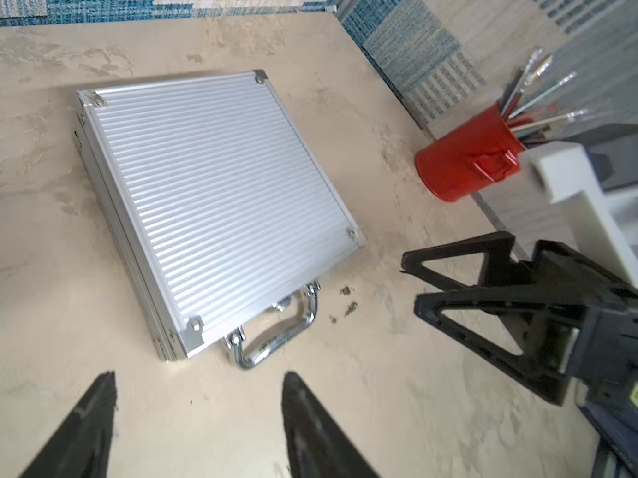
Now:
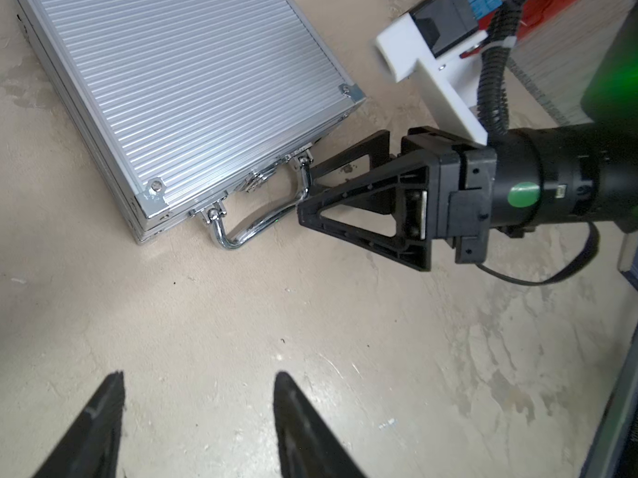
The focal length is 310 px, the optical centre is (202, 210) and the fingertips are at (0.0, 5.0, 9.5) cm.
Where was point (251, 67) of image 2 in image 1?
[276, 208]
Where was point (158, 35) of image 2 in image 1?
[202, 175]
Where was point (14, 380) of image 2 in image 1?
out of view
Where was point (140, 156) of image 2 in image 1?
[182, 293]
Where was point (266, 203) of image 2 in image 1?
[275, 323]
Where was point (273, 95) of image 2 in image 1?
[293, 236]
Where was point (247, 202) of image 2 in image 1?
[258, 321]
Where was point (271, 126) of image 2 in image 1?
[292, 266]
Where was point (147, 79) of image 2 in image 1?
[191, 218]
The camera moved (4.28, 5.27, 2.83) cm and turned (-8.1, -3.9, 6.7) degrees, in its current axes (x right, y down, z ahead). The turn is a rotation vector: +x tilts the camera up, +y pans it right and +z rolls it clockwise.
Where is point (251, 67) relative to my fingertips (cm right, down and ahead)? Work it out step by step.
Same point in image 1: (276, 208)
Lens distortion: small, but non-square pixels can throw off triangulation
Estimated depth: about 23.2 cm
Right of the camera: about 3.7 cm
Down from the camera: about -10.1 cm
From the fingertips = (right, down, depth) - fingertips = (3.7, -10.1, 23.2) - (0.0, 5.0, 9.5) = (3.7, -15.1, 13.7) cm
Between the fingers? no
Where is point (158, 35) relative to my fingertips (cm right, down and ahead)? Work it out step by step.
Same point in image 1: (202, 175)
Lens distortion: small, but non-square pixels can throw off triangulation
Estimated depth: about 21.8 cm
Right of the camera: about -3.0 cm
Down from the camera: about -11.6 cm
From the fingertips = (right, down, depth) - fingertips = (-3.0, -11.6, 21.8) - (0.0, 5.0, 9.5) = (-3.0, -16.6, 12.3) cm
Between the fingers? no
